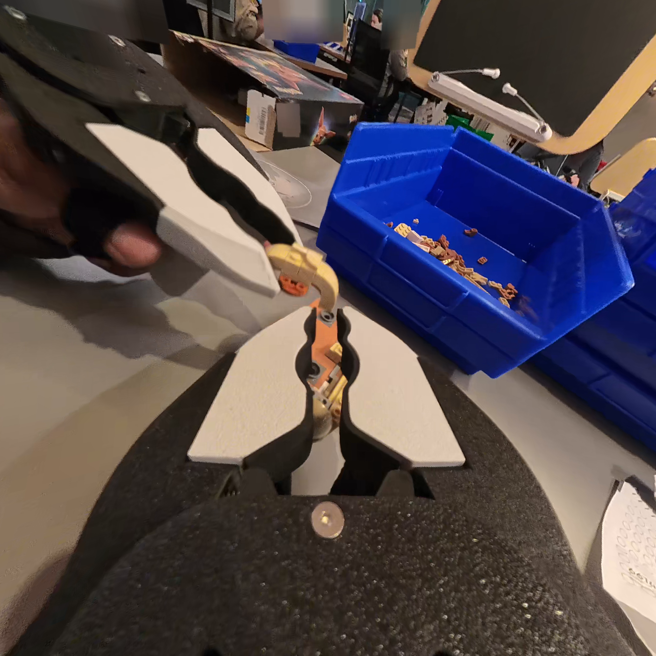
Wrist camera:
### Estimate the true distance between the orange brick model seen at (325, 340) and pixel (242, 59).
Roughly 58.5 centimetres.

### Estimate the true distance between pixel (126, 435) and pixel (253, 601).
Roughly 14.7 centimetres.

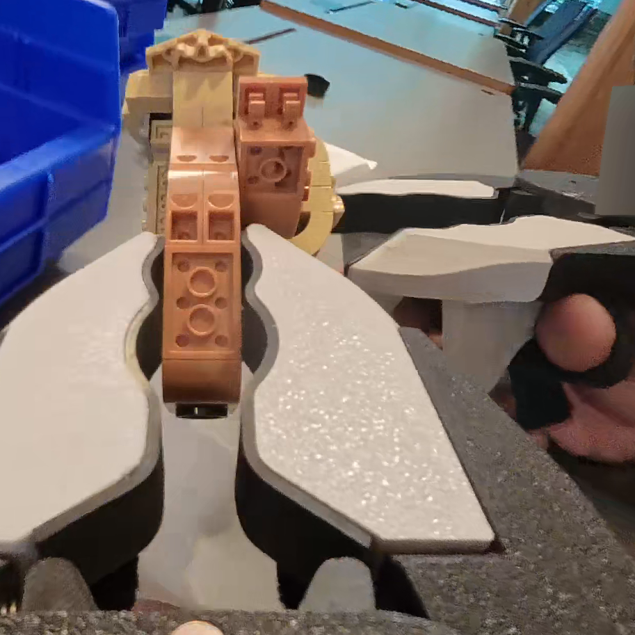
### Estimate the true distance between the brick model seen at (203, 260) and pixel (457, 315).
Roughly 9.3 centimetres.

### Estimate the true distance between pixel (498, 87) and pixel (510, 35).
Roughly 339.3 centimetres.

